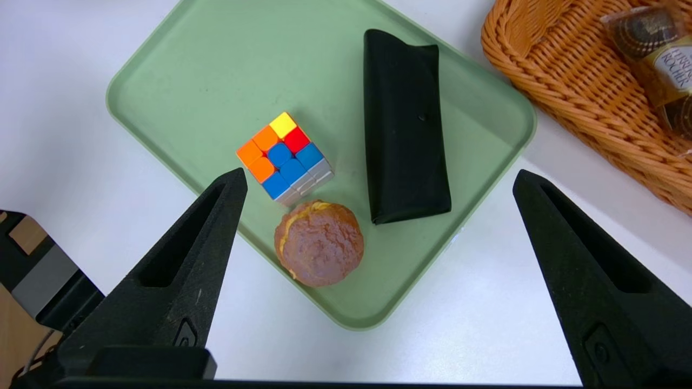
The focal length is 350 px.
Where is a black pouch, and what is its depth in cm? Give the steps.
Location: (404, 143)
Opposite edges: (396, 37), (411, 218)
Apparent size = √((411 − 396)² + (218 − 37)²) = 182 px
Physical size ≈ 16.4 cm
Depth = focal length × physical size ÷ apparent size = 350 × 16.4 ÷ 182 = 31.5 cm
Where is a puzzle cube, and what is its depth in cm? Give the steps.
Location: (284, 161)
Opposite edges: (260, 183), (311, 141)
Apparent size = √((311 − 260)² + (183 − 141)²) = 66 px
Physical size ≈ 5.5 cm
Depth = focal length × physical size ÷ apparent size = 350 × 5.5 ÷ 66 = 29.2 cm
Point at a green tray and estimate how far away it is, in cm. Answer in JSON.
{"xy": [239, 61], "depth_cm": 37.4}
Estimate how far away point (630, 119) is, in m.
0.305
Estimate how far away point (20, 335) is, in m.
0.468
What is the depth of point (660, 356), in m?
0.060
